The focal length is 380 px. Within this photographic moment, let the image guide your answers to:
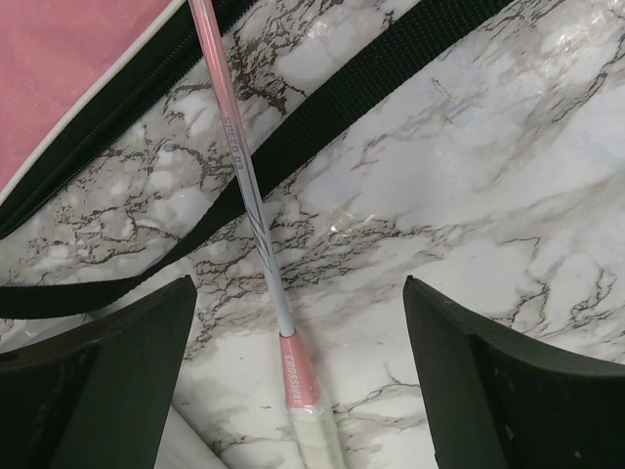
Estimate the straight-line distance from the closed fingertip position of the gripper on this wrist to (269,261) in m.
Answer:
0.022

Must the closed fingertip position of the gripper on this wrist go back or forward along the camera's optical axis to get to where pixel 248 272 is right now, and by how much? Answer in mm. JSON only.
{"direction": "forward", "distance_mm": 40}

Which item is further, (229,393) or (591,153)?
(229,393)

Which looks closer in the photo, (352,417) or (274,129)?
(274,129)

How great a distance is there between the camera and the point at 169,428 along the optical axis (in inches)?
9.08

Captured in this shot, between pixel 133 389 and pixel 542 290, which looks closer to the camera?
pixel 133 389

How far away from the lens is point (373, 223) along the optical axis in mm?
170

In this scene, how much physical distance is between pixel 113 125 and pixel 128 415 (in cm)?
10.8

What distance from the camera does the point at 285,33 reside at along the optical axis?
13.5cm

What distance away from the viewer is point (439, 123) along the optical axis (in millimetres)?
146

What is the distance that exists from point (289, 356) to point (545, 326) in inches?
5.09

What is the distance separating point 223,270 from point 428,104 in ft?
0.394

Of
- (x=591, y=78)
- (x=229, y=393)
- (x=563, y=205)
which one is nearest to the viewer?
(x=591, y=78)

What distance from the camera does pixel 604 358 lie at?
0.197 m

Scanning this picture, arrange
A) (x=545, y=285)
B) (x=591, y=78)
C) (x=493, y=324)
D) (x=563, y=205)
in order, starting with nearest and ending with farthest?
1. (x=493, y=324)
2. (x=591, y=78)
3. (x=563, y=205)
4. (x=545, y=285)

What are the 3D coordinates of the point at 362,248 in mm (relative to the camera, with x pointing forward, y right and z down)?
(177, 22, 4)

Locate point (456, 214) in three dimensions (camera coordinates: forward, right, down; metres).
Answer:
(0.164, 0.061, -0.011)

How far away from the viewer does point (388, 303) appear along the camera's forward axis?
7.54 inches

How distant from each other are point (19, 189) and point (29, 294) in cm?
7.2

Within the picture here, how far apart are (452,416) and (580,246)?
0.115 m

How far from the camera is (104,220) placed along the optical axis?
18.2 cm

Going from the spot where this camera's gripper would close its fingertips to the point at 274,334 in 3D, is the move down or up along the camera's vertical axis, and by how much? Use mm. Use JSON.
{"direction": "down", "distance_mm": 33}

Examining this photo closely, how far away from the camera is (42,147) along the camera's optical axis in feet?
0.489

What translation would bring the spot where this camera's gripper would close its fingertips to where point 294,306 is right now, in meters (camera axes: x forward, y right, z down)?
(0.049, -0.004, 0.016)

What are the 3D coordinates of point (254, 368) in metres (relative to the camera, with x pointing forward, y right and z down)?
(0.225, -0.036, 0.076)

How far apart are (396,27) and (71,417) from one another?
143 mm

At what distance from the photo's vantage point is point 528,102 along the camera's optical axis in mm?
139
